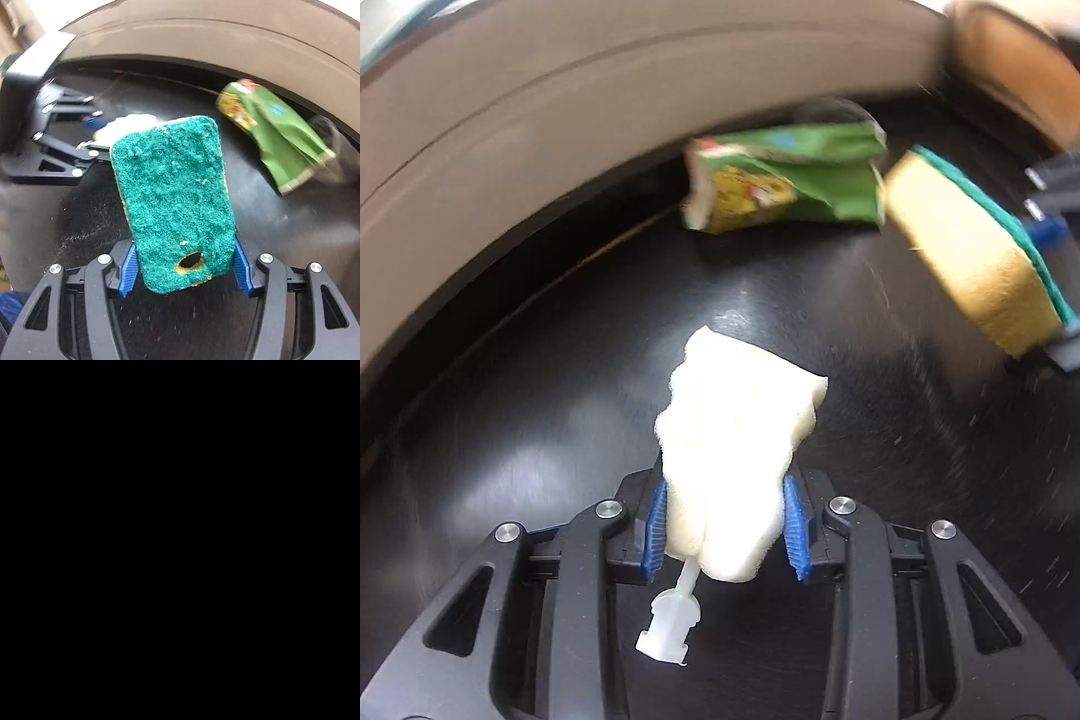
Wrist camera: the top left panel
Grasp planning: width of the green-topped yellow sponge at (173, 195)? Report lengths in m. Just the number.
0.058

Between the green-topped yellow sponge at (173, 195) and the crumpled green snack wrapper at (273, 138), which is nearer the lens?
green-topped yellow sponge

